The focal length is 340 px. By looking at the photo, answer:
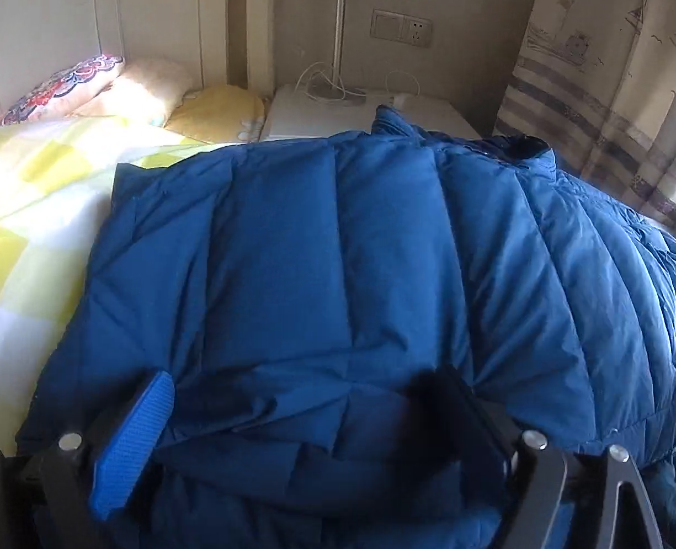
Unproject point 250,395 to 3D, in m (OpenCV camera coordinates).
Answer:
(-0.026, 0.037, 0.097)

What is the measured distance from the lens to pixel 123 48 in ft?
2.108

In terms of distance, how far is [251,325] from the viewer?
11.2 centimetres

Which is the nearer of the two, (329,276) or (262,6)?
(329,276)

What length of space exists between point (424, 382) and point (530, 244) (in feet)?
0.298

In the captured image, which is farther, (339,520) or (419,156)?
(419,156)

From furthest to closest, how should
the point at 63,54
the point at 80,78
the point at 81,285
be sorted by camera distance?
1. the point at 63,54
2. the point at 80,78
3. the point at 81,285

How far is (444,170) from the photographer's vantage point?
0.176 m

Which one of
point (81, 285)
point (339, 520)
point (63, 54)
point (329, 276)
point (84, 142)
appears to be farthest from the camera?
point (63, 54)

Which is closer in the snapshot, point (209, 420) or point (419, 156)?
point (209, 420)

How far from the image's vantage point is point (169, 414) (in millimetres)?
94

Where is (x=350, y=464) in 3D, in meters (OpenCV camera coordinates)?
(0.005, 0.058, 0.093)

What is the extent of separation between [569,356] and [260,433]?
12.1 cm

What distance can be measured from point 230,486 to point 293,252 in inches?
3.41

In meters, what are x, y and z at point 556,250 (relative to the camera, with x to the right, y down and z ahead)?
(0.115, -0.013, 0.152)

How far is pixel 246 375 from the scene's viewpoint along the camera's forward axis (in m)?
0.102

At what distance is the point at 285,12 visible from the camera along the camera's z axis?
2.247ft

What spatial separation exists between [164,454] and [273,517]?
0.040 metres

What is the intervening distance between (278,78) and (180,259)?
0.873 m

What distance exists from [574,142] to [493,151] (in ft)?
1.729

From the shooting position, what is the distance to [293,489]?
0.282 ft

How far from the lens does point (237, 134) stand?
0.622 metres

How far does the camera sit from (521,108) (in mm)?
641
